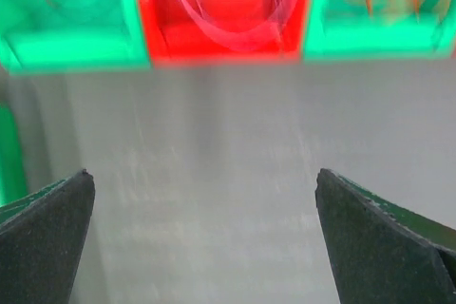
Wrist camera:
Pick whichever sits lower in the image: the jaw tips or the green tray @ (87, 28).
The jaw tips.

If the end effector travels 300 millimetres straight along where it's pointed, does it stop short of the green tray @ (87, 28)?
No.

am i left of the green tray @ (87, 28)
No.

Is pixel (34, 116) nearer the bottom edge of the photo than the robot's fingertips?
No.

